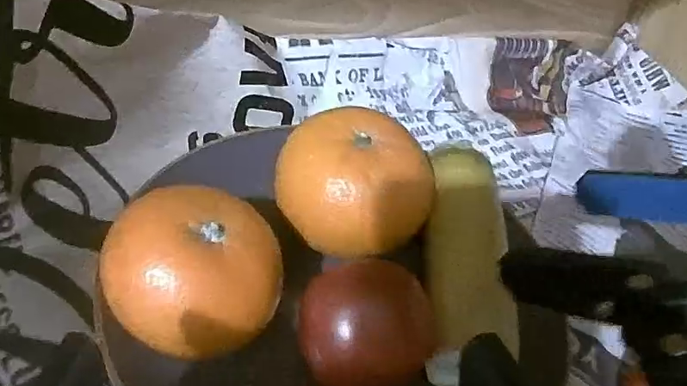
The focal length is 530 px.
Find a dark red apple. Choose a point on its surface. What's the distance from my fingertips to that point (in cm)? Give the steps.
Where the fingertips would meet: pixel (282, 335), depth: about 13.1 cm
Dark red apple: pixel (366, 321), depth: about 16.0 cm
Forward = object depth - fingertip depth = 16.0 - 13.1 = 2.9 cm
Right of the fingertips: about 2.6 cm
Down from the fingertips: about 0.3 cm
Distance = sqrt(forward^2 + right^2 + down^2) = sqrt(2.9^2 + 2.6^2 + 0.3^2) = 3.9 cm
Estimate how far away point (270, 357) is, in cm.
19.1
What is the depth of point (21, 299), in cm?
19.7
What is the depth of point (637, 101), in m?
0.38
